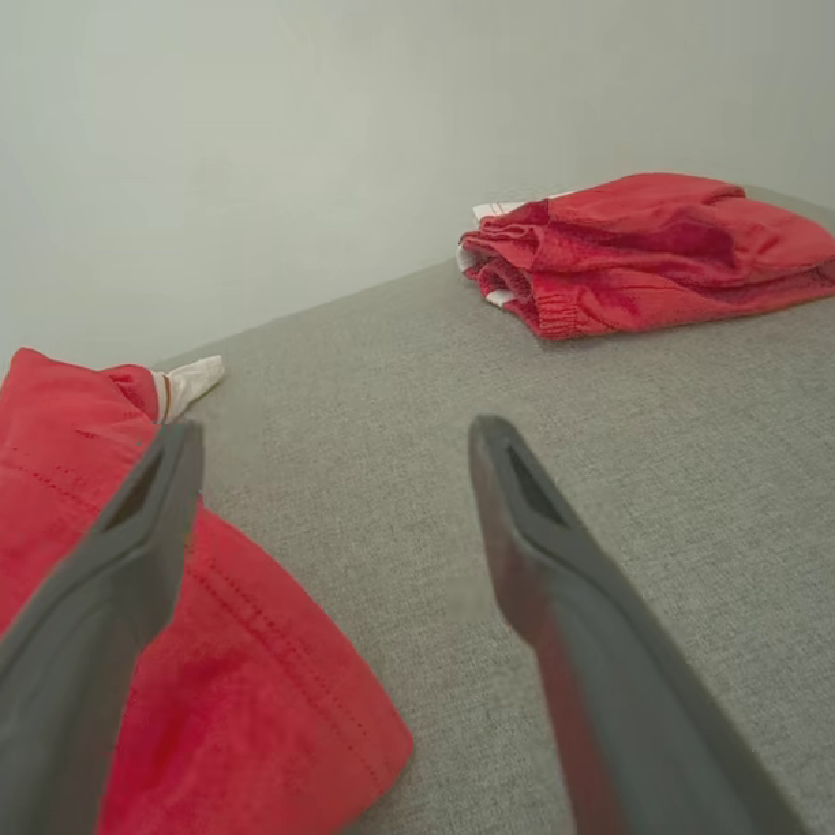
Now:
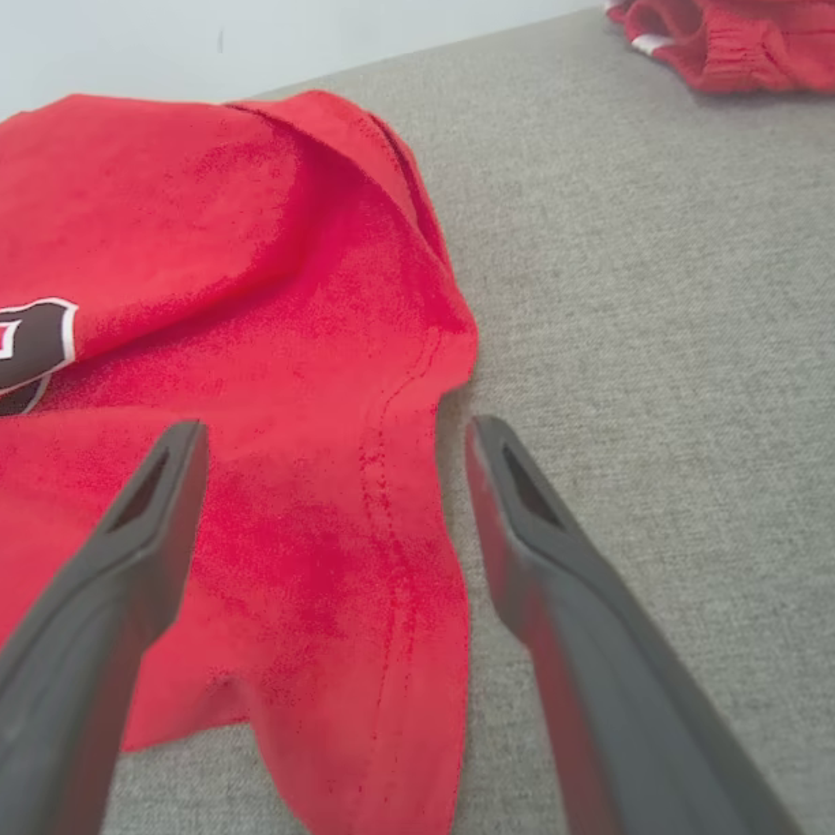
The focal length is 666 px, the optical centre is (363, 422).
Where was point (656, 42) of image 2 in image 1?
[505, 297]
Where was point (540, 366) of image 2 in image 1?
[446, 605]
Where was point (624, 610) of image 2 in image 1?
on the gripper
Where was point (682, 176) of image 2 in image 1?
[538, 416]
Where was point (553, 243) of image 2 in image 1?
[443, 487]
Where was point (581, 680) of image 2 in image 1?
on the gripper
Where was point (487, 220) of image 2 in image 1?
[387, 471]
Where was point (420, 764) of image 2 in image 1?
out of view
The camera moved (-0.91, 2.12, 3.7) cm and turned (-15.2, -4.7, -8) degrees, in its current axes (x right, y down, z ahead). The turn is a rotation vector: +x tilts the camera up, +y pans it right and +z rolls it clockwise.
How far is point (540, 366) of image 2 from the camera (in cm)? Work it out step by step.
Same point in image 1: (446, 605)
Lens distortion: small
Corrected for the turn = (446, 605) rotated by (15.2, 4.7, 8) degrees = (484, 439)
Disparity in y = 439 - 366 = 73 px
Pixels from centre = 439 - 422 = 17 px
Depth = (focal length * move down - pixels from centre * move ahead) / disparity = (666 * 2.12 - 17 * 3.7) / 73 = (1411.92 - 62.9) / 73 = 1349.02 / 73 = 18.5 cm
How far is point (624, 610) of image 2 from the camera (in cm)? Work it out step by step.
Same point in image 1: it moves with the camera, so can't triangulate
Estimated depth ~ 7.3 cm
